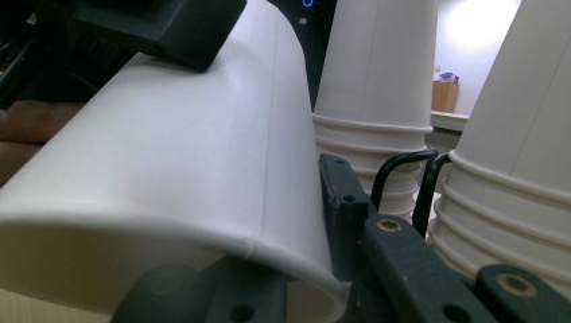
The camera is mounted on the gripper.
Question: the surface at [410, 111] further from lens than the surface at [90, 73]
Yes or no?
Answer: Yes

Question: Camera distance of the surface at [538, 255]? Write numbers in words.
Answer: One hundred twenty-one millimetres

Question: Let me know the depth of the surface at [446, 276]. Write numbers in words.
Answer: Fifty-five millimetres

Question: distance camera the surface at [385, 73]
Write numbers in words.
Answer: One hundred seventy-seven millimetres

Question: quick q: the surface at [325, 202] under 200 millimetres from the cam? Yes or no?
Answer: Yes

Question: In this picture, how far from the camera is the surface at [105, 205]? Write numbers in words.
Answer: Forty-eight millimetres

